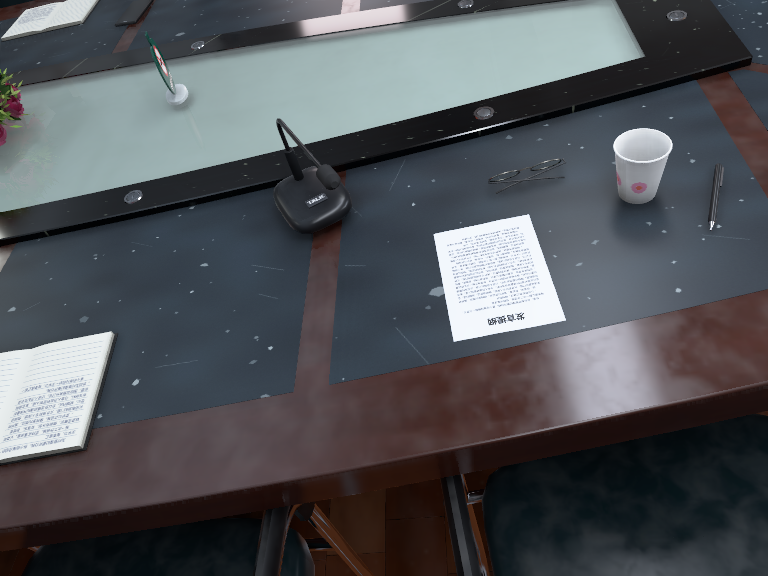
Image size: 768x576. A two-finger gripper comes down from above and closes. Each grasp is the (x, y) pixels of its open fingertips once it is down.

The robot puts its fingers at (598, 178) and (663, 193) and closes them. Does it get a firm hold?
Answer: No

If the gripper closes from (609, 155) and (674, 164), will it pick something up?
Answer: Yes

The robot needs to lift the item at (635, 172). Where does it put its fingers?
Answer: [[607, 161], [674, 163]]

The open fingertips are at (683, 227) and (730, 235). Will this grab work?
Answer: No

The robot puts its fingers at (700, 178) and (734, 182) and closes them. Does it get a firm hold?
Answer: Yes

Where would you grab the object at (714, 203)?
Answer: [[701, 197], [727, 199]]

